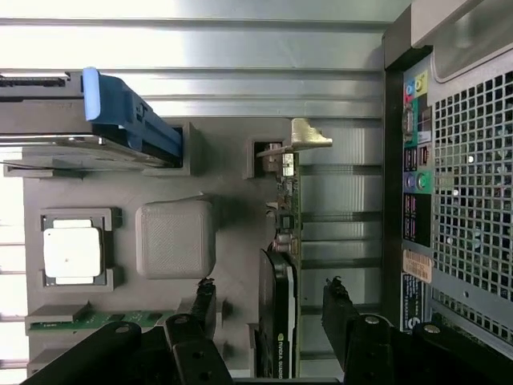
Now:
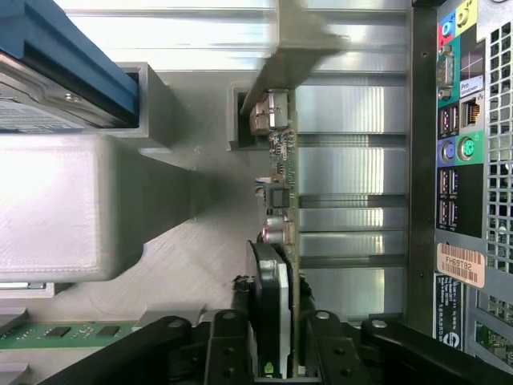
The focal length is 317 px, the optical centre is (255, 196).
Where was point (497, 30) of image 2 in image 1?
[438, 102]
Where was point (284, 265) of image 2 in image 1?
[290, 267]
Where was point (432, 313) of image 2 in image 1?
[400, 302]
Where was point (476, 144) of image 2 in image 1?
[427, 180]
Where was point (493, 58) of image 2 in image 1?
[436, 121]
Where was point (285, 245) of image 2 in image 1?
[291, 254]
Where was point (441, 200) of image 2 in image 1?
[406, 217]
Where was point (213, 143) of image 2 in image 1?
[233, 173]
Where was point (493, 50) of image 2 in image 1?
[436, 115]
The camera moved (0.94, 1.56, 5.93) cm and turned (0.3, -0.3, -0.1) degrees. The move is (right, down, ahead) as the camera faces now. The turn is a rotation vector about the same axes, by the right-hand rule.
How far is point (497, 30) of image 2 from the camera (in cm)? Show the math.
Same point in image 1: (438, 102)
Lens distortion: small
With the camera's turn undone = (438, 102) rotated by (-0.3, 0.3, 0.1) degrees = (440, 104)
Parallax in y = 104 - 30 = 74 px
Pixels from centre = 104 - 196 = -92 px
Depth = (focal length * move down - pixels from centre * move ahead) / parallax = (317 * 1.56 - (-92) * 5.93) / 74 = (494.52 - (-545.56)) / 74 = 1040.08 / 74 = 14.1 cm
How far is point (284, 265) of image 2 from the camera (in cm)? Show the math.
Same point in image 1: (290, 267)
Lens distortion: small
With the camera's turn undone = (290, 267) rotated by (-0.3, 0.3, 0.1) degrees = (292, 269)
Parallax in x = 292 - 284 = 8 px, too small to triangulate
Depth ≈ 12.6 cm
